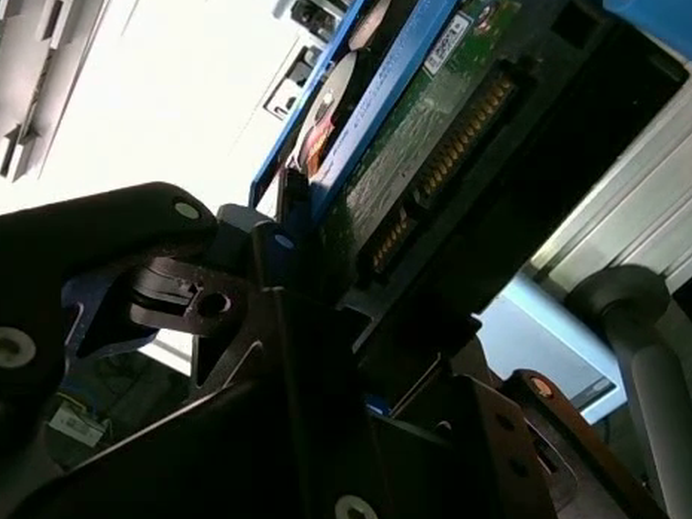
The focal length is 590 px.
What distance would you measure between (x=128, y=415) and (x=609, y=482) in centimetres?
175.2

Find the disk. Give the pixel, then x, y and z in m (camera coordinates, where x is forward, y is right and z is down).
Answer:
(447, 113), at (0.112, 0.019, -0.027)

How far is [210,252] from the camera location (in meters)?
0.114

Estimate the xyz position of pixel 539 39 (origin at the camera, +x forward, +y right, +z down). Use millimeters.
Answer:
(96, 30, -35)

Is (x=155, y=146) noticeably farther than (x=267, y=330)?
Yes

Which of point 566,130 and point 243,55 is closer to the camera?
point 566,130

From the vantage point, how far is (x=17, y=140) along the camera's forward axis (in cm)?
40.1

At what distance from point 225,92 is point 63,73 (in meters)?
0.113

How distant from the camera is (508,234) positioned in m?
0.109

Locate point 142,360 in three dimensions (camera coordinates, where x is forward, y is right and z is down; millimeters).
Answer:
(1570, -560, 278)

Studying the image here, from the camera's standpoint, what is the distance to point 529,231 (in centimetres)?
11.0

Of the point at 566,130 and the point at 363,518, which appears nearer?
the point at 363,518

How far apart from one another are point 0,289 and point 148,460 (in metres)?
0.030

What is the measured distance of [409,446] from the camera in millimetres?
87

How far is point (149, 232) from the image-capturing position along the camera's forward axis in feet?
0.322

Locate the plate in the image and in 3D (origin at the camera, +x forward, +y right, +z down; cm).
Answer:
(136, 82), at (40.5, -14.8, -12.5)

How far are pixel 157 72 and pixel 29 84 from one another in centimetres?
9.0

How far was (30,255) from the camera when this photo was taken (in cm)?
8.0

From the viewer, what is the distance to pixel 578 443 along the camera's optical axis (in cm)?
11.3
